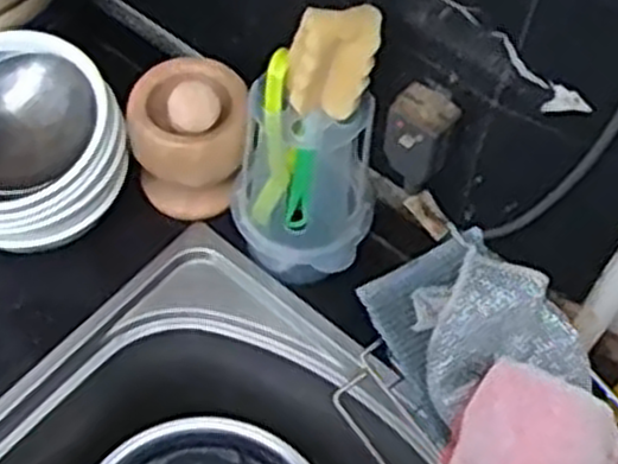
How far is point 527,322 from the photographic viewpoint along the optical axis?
1.871ft

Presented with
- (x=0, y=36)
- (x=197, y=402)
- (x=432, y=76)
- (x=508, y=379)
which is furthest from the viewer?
(x=197, y=402)

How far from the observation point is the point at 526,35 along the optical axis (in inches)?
22.28

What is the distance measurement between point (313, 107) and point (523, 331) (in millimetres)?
204

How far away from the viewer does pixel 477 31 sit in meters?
0.58

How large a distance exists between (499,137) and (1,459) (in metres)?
0.44

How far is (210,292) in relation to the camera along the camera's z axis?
0.78m

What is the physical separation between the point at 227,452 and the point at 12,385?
0.21 m

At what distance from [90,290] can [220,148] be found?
0.528ft

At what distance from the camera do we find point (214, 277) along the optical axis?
77.4cm

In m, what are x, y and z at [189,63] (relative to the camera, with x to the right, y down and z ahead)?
(-0.099, -0.140, 0.754)

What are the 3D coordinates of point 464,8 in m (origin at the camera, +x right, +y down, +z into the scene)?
(0.096, -0.140, 0.583)

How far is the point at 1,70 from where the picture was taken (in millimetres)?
723

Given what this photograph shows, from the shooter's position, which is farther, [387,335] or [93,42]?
[93,42]

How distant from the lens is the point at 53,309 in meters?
0.75

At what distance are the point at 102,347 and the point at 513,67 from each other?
38.3 centimetres

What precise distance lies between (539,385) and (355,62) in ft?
0.74

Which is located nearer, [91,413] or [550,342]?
[550,342]

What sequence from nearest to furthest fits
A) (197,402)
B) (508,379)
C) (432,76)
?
(508,379) → (432,76) → (197,402)

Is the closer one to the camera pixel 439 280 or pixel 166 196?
pixel 439 280

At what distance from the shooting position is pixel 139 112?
74.6cm

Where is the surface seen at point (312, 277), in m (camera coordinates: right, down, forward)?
(0.002, 0.037, 0.771)

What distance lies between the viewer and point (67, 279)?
0.77 m
